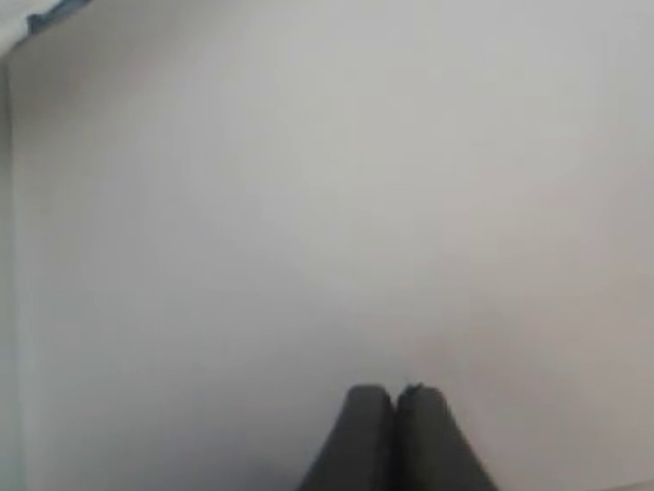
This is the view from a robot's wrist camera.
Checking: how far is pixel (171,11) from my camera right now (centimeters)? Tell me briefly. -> Around 15.1 centimetres.
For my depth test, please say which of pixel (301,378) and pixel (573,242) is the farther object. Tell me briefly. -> Pixel (573,242), it's more distant.
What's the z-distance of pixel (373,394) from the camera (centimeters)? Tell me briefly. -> Roughly 11.4 centimetres from the viewpoint.
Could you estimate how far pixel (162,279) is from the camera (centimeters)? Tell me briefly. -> Close to 12.9 centimetres.
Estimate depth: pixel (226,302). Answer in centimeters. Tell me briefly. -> It's about 13.1 centimetres away.
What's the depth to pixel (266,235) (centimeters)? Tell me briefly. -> About 13.9 centimetres from the camera.
